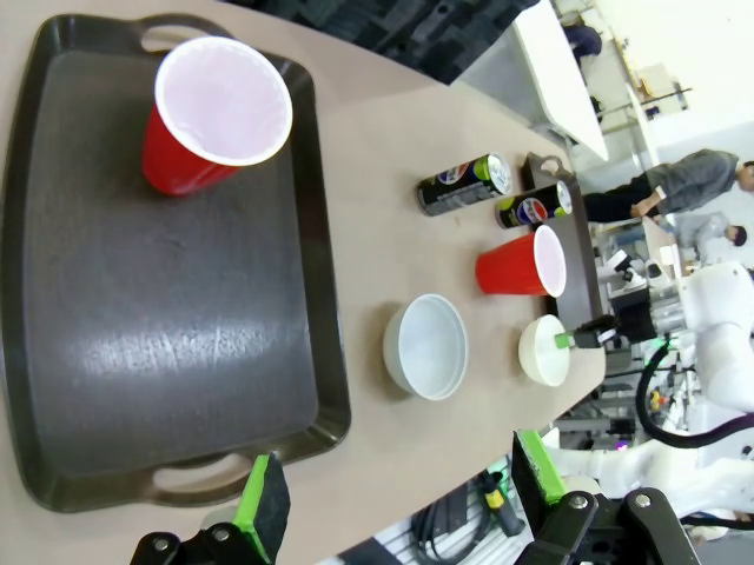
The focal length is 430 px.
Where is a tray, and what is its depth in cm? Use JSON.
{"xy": [171, 330], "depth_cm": 30.4}
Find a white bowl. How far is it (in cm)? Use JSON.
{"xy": [425, 346], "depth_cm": 48.8}
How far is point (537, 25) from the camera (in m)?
1.184
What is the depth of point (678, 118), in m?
3.431
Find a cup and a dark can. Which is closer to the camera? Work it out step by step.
Cup: pixel (220, 118), depth: about 29.7 cm
Dark can: pixel (480, 179), depth: about 46.2 cm
Depths: 29.7 < 46.2
Closer to the camera: cup
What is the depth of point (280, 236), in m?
0.387
